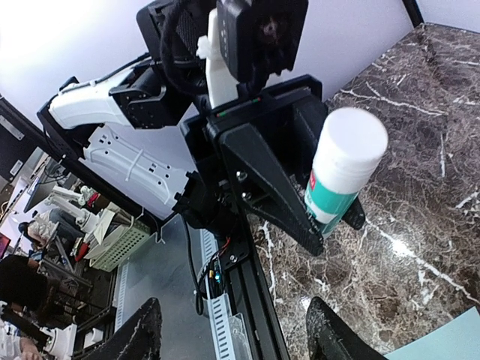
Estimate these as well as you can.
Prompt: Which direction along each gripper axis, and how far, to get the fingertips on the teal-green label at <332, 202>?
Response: 1.6 in right, 1.4 in up, 1.0 in forward

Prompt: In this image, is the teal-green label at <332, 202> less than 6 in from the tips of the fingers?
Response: yes

